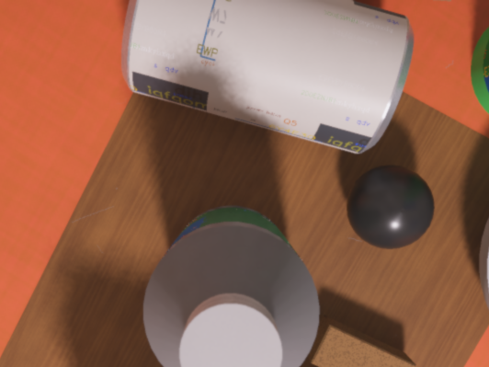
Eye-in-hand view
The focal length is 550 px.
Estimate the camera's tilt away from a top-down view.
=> About 2 degrees
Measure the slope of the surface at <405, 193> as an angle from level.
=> About 23 degrees
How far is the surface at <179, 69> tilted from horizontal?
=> About 39 degrees
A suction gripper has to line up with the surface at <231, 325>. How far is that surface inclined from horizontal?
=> About 0 degrees
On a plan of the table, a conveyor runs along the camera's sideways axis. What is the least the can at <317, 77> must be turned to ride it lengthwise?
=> About 15 degrees
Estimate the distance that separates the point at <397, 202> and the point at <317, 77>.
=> About 7 centimeters
